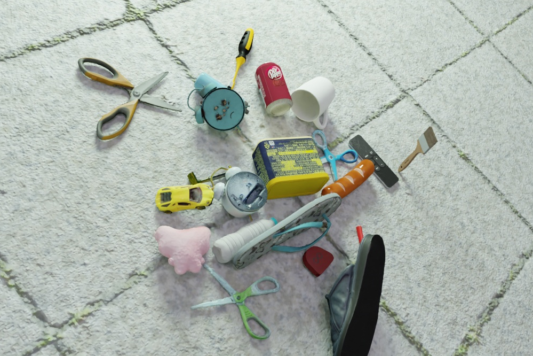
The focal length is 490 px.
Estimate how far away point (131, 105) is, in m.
0.972
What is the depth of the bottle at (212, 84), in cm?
106.0
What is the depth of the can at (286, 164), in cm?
101.4
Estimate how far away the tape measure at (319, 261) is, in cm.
96.4
